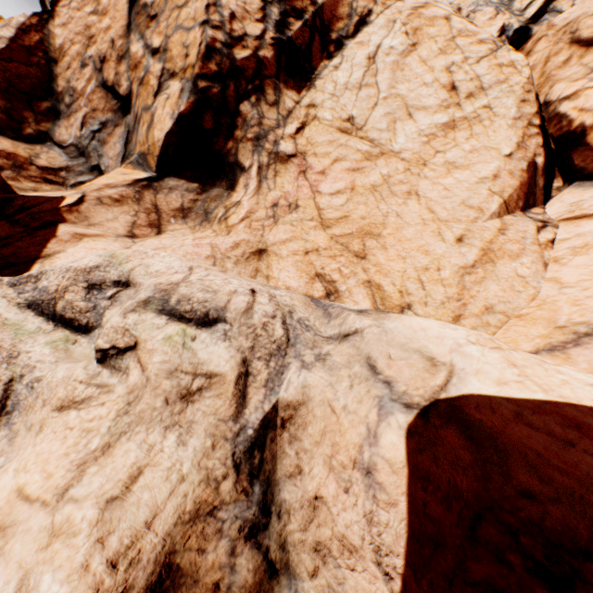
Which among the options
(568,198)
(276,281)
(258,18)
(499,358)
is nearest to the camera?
(499,358)

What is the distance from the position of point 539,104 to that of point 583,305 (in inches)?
435

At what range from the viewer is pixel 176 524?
104 inches

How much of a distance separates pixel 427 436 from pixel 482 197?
32.8ft

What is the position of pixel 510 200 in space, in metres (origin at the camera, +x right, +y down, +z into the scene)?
(7.30, -3.26, 10.09)

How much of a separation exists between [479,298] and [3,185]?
57.6 feet

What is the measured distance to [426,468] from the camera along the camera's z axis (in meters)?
2.06

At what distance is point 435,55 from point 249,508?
17.4 m

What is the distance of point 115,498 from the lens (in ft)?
8.35

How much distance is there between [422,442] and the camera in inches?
84.1

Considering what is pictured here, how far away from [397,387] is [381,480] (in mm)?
772

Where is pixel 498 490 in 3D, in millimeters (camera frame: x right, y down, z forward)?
(1197, 1153, 1762)

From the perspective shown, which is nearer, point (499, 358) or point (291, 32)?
point (499, 358)

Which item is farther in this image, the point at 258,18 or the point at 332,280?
the point at 258,18

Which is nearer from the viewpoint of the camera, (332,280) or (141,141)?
(332,280)

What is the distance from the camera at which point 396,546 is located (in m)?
2.14

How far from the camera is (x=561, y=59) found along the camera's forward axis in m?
13.1

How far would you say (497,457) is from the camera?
185cm

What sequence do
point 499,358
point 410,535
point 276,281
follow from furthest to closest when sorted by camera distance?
point 276,281 > point 499,358 > point 410,535

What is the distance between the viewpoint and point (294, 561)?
2920mm

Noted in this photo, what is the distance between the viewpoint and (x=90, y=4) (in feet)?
46.4

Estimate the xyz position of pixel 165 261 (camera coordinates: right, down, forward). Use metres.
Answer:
(-2.36, -0.63, 5.34)

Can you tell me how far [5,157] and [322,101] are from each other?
13.3 metres
